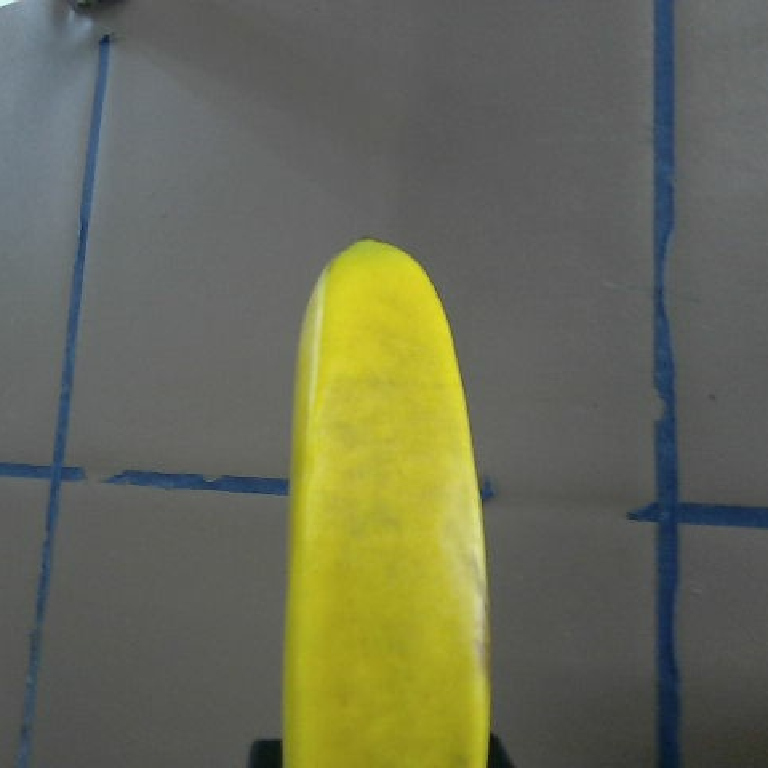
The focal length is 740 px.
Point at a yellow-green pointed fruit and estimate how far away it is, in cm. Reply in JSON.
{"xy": [386, 644], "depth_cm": 11.2}
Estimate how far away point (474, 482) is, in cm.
12.8
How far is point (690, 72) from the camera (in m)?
0.39
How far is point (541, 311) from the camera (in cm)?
40.6
